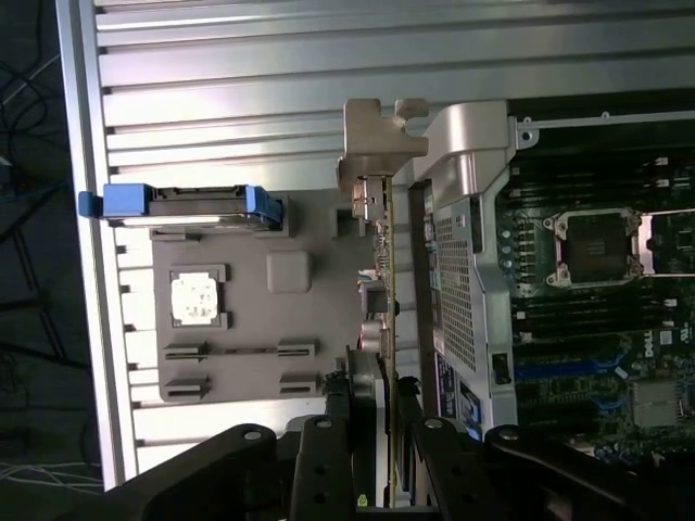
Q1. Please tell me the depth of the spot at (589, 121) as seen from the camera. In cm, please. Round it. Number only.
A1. 26

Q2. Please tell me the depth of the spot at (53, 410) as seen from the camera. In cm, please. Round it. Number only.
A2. 126

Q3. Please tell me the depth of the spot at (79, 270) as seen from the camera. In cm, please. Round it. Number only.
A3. 123

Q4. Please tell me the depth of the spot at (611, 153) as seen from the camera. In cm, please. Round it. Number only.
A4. 41

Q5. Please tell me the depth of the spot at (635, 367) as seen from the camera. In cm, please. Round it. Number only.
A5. 42

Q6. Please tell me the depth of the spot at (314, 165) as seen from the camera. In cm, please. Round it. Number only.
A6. 43

